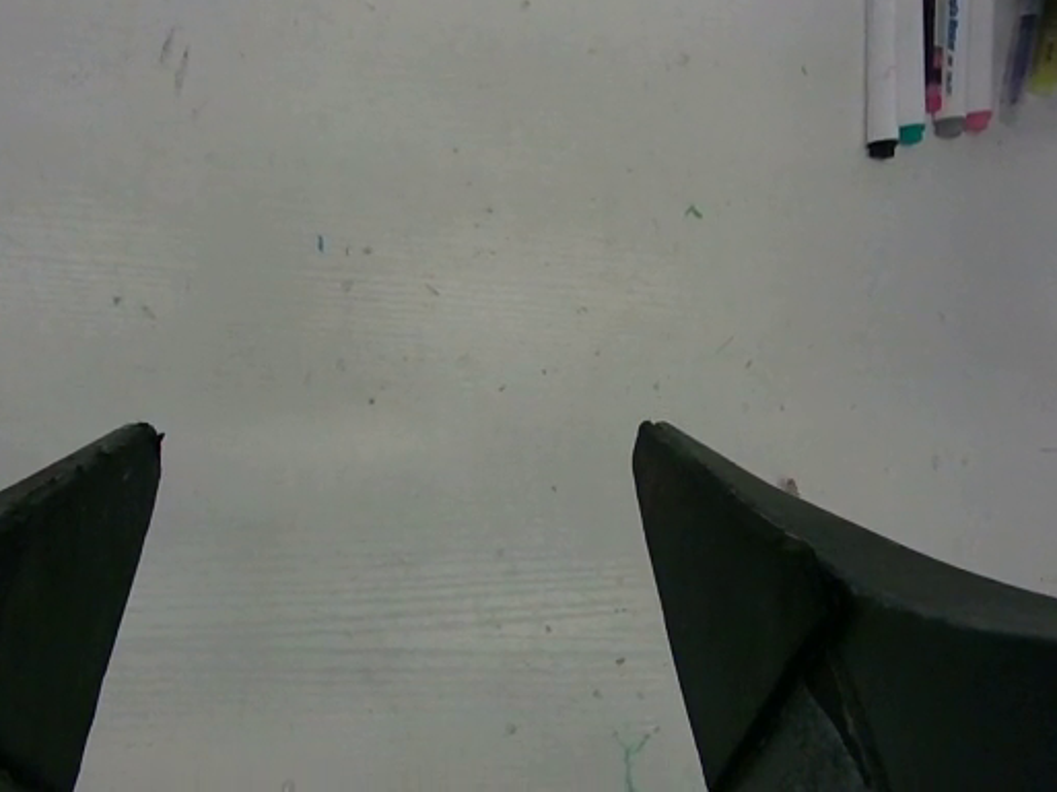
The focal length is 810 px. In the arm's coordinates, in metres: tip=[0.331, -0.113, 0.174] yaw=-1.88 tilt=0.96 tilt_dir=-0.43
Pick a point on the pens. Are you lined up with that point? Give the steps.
Pens: pixel (934, 9)
Going straight down, the gripper lands at: (351, 411)
Error right in the picture: about 0.269 m
Error up in the picture: about 0.184 m
Picture right, in the arm's axes = (cos(yaw), sin(yaw)) = (cos(-1.88), sin(-1.88)) = (-0.304, -0.953)
Picture up, in the arm's axes = (-sin(yaw), cos(yaw)) = (0.953, -0.304)
Move = error right * picture right + error up * picture up = 0.269 * (-0.304, -0.953) + 0.184 * (0.953, -0.304) = (0.094, -0.312) m
Goal = tip + move = (0.331, -0.113) + (0.094, -0.312) = (0.425, -0.425) m
Length of the move = sqrt(0.094^2 + (-0.312)^2) = 0.326 m
Lined up (within 0.02 m)? 0.326 >= 0.02, so no
